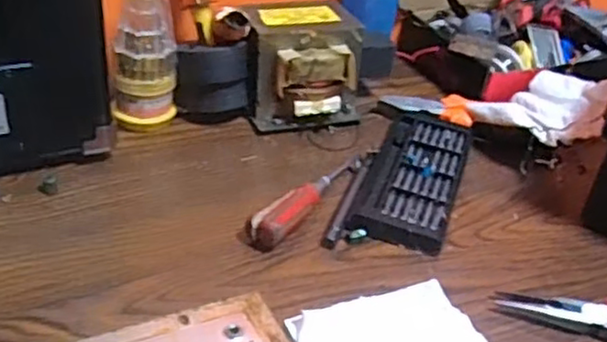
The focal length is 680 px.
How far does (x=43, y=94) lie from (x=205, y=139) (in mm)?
134

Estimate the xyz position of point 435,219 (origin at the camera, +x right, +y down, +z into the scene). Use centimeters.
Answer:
(8.9, 3.3, 46.4)

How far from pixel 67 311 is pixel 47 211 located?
0.09 meters

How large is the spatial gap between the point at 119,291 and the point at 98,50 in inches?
6.35

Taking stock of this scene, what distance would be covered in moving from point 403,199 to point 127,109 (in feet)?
0.74

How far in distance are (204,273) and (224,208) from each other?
0.221 feet

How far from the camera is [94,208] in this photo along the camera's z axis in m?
0.46

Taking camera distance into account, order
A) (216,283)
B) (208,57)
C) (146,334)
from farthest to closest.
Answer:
1. (208,57)
2. (216,283)
3. (146,334)

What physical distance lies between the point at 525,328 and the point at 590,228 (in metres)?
0.12

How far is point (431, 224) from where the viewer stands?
18.18 inches

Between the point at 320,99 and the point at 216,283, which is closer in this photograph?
the point at 216,283

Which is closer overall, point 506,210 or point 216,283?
point 216,283

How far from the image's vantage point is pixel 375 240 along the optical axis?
1.503 ft

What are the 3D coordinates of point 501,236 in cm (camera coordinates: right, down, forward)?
(13.8, 4.6, 47.9)

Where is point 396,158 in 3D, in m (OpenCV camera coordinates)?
(0.071, -0.010, 0.525)

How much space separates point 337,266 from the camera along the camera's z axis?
1.442 feet

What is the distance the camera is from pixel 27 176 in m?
0.47

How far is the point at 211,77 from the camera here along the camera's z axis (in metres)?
0.53

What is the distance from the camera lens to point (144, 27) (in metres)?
0.49

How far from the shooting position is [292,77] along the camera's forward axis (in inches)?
20.92

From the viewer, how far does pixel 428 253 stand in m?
0.45

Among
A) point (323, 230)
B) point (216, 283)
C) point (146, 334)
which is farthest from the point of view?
point (323, 230)

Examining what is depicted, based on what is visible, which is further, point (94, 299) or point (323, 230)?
point (323, 230)
